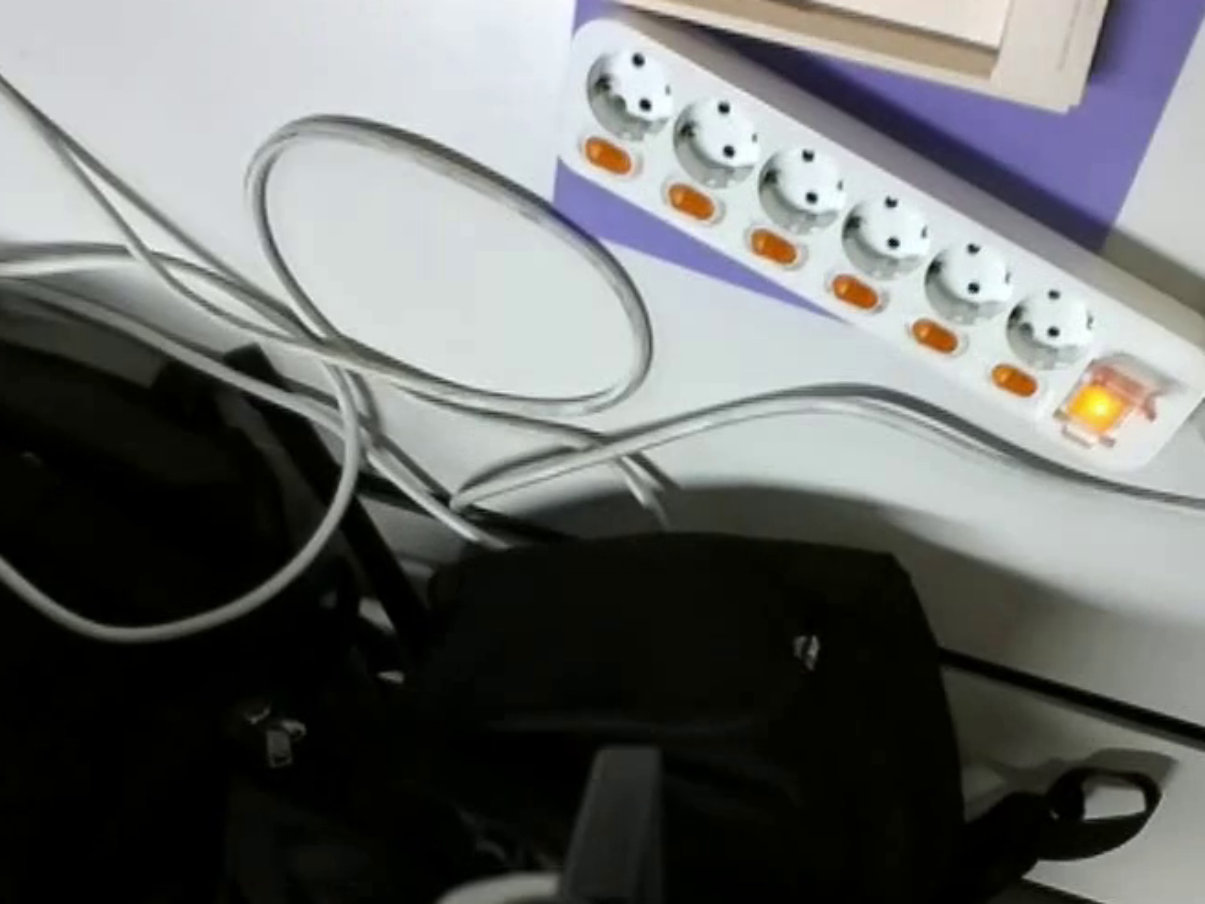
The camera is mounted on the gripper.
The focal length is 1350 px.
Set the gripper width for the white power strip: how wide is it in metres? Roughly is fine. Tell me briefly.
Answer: I'd put it at 0.08 m.
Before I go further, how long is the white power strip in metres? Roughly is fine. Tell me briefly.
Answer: My estimate is 0.31 m.
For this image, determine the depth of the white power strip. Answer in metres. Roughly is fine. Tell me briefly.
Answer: Estimated at 0.60 m.
